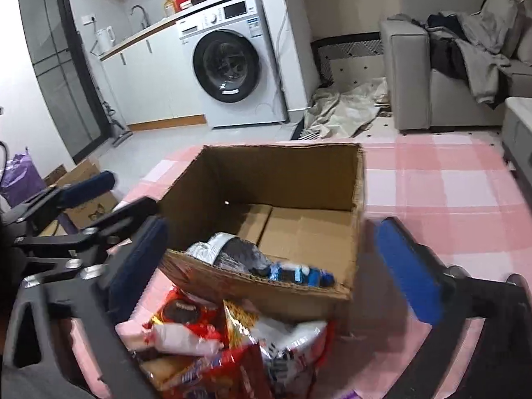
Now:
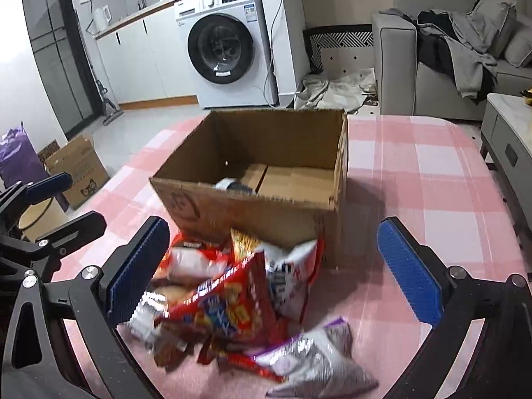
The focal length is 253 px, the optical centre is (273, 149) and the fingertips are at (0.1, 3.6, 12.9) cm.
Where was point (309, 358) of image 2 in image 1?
out of view
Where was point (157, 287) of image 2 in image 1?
[145, 361]
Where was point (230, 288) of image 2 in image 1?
[219, 382]
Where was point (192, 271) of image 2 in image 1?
[179, 349]
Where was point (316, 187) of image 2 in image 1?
[329, 234]
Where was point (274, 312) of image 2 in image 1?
[273, 395]
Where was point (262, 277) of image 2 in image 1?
[258, 369]
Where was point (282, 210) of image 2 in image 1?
[281, 296]
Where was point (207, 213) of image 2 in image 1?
[198, 281]
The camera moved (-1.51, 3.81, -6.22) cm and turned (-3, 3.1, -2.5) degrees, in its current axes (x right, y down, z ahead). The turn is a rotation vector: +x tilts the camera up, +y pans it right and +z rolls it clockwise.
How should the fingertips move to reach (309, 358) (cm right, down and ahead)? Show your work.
Match in image 1: out of view, so can't triangulate
Estimated depth ~ 14.7 cm
Right of the camera ~ 2.9 cm
Down from the camera ~ 16.4 cm
From the fingertips = (right, down, depth) - fingertips = (2.9, 16.4, 14.7) - (0.1, 3.6, 12.9) = (2.8, 12.8, 1.8) cm
Between the fingers? no
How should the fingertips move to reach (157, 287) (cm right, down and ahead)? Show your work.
Match in image 1: (145, 361)
Lens distortion: too large to triangulate
Estimated depth ~ 21.4 cm
Right of the camera ~ -12.0 cm
Down from the camera ~ 14.3 cm
From the fingertips = (right, down, depth) - fingertips = (-12.0, 14.3, 21.4) - (0.1, 3.6, 12.9) = (-12.1, 10.7, 8.5) cm
Between the fingers? no
